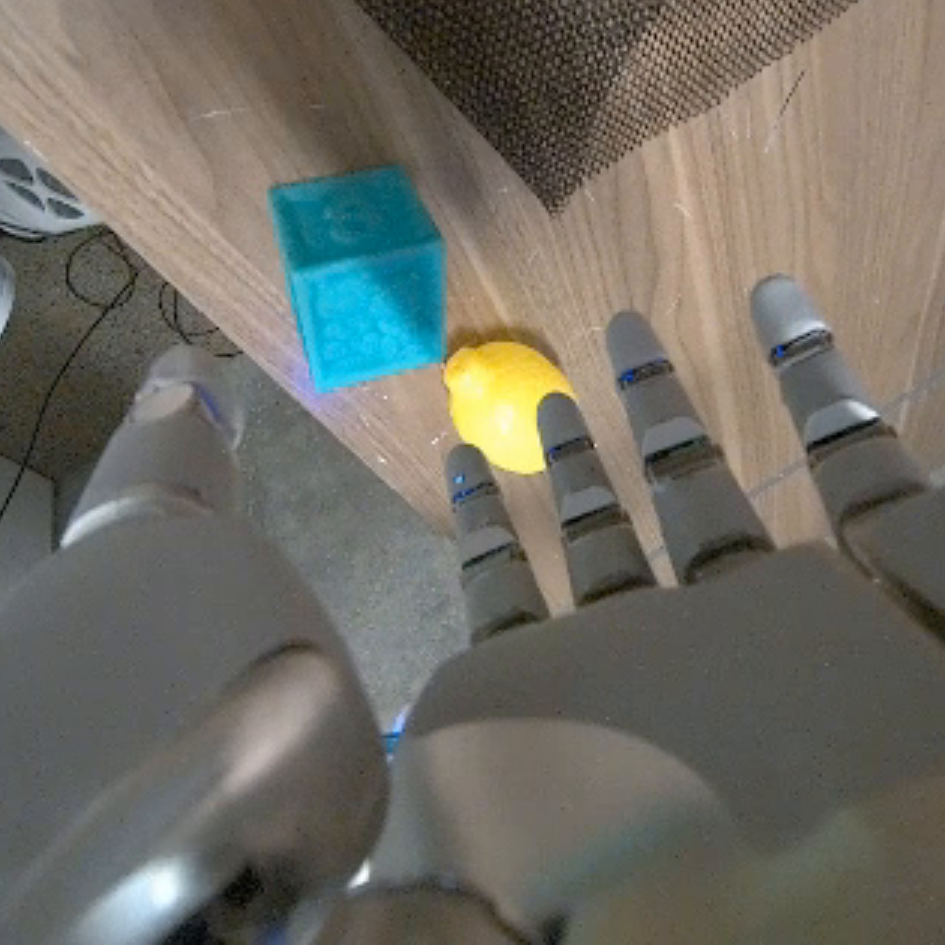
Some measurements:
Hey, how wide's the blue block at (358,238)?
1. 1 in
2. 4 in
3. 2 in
3
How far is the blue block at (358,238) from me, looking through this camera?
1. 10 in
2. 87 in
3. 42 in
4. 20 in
1
